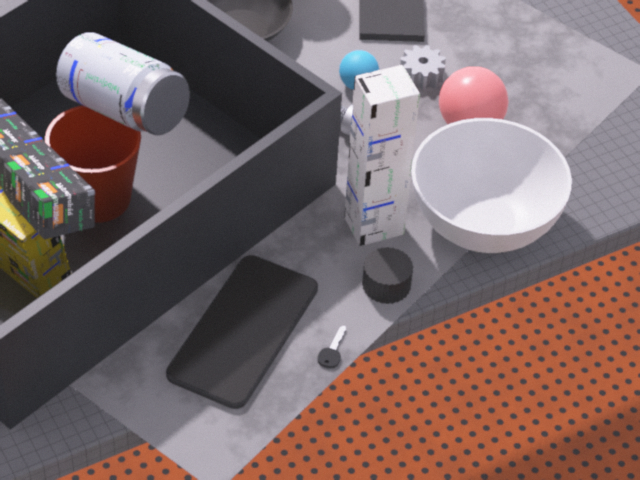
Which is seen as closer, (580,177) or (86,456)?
(86,456)

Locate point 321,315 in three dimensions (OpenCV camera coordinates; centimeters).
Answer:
(0.1, 6.7, 161.0)

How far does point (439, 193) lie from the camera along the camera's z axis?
1.696 m

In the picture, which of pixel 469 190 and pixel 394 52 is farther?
pixel 394 52

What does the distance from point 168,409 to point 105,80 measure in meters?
0.294

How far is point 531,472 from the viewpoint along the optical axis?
2.442m

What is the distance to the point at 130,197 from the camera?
1.677 m

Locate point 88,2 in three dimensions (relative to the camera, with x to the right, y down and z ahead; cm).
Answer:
(-22.5, -23.1, 176.2)

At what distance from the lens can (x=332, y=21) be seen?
1.868m

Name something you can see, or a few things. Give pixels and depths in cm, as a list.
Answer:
- key (331, 352): 157.8 cm
- ball (356, 66): 177.2 cm

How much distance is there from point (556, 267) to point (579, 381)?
35.35 inches

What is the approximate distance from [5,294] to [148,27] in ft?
1.082

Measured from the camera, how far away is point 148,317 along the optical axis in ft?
5.204

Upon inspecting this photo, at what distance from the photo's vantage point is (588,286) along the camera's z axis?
2663 mm

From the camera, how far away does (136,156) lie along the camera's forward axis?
162.6 cm

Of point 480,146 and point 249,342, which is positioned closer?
point 249,342

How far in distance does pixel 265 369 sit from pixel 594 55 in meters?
0.530

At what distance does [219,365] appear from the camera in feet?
5.113
